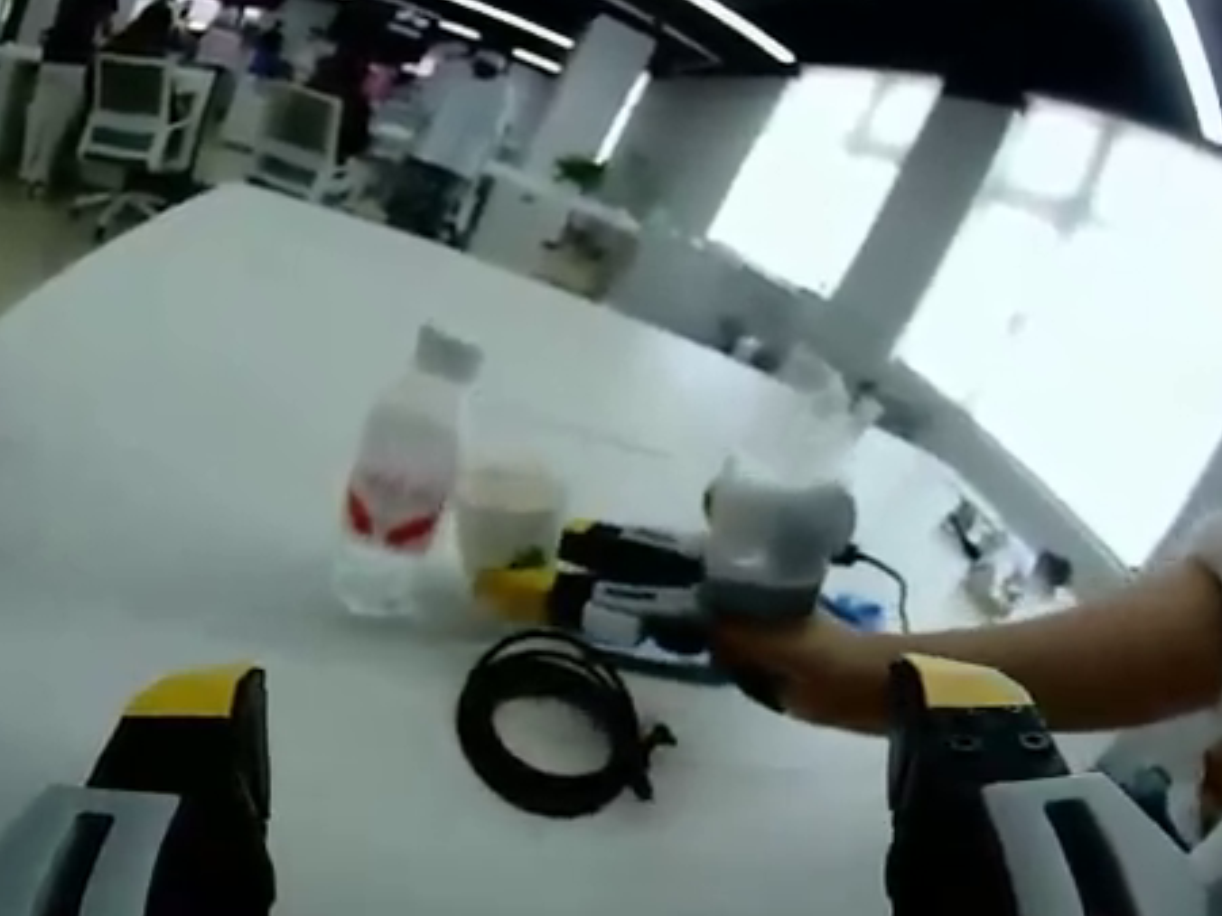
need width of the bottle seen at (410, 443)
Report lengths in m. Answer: 0.051 m
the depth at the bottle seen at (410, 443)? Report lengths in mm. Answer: 260 mm
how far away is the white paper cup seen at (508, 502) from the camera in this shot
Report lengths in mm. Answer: 321 mm
